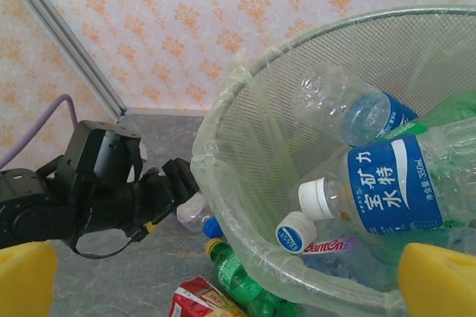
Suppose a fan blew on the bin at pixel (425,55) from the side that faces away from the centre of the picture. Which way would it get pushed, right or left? Left
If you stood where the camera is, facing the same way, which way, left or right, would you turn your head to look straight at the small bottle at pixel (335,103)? Right
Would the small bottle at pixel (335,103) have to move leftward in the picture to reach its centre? Yes
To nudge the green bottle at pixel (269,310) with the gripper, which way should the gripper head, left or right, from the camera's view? Right
